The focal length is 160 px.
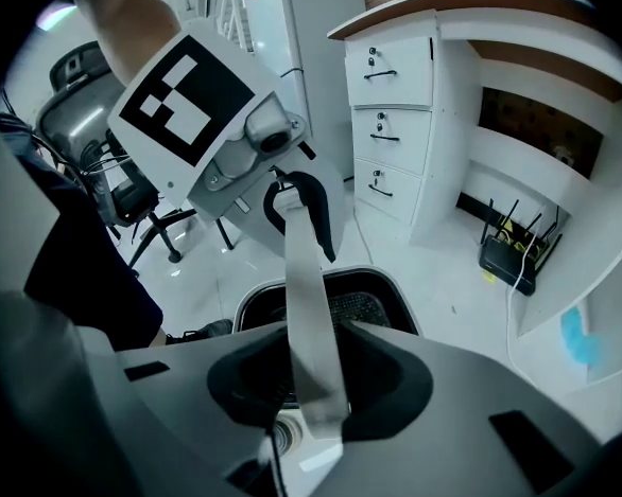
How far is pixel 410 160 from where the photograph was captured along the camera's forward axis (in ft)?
1.264

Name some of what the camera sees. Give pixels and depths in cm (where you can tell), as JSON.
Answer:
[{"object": "drawer cabinet", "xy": [394, 128], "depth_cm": 36.6}, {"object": "handle", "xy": [304, 309]}, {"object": "router", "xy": [507, 254]}]

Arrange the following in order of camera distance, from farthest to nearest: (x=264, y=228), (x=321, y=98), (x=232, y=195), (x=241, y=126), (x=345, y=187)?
(x=345, y=187) → (x=321, y=98) → (x=264, y=228) → (x=232, y=195) → (x=241, y=126)

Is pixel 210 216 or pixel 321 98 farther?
pixel 321 98

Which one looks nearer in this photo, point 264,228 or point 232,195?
point 232,195

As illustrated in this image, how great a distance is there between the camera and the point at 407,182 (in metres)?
0.436

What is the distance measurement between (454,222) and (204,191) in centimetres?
93.6

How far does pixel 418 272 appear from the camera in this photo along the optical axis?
0.480 meters

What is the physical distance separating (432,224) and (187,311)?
1.090 m

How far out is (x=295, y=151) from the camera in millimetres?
107

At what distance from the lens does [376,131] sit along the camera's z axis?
42.8 cm

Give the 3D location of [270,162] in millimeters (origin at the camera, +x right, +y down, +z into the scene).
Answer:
(-30, -61, 105)

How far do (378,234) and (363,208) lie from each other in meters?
0.148

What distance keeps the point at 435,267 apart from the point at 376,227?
0.983 feet

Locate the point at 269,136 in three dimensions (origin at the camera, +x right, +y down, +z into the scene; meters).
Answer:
(-0.025, -0.063, 0.078)

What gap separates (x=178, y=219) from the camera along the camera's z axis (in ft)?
2.988

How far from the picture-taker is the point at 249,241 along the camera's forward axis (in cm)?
76.3

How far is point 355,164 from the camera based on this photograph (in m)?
0.608
